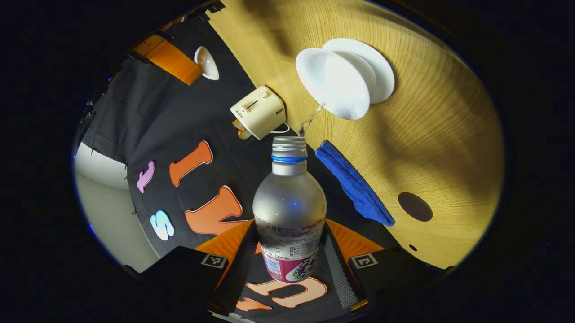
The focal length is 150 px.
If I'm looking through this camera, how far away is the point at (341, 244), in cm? Roughly 8.6 cm
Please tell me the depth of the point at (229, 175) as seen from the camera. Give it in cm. Roughly 47.1 cm
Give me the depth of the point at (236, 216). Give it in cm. Roughly 47.2 cm
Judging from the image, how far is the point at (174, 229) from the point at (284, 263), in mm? Roughly 650 mm
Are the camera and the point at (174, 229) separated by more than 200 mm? Yes
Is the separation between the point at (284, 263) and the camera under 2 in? No
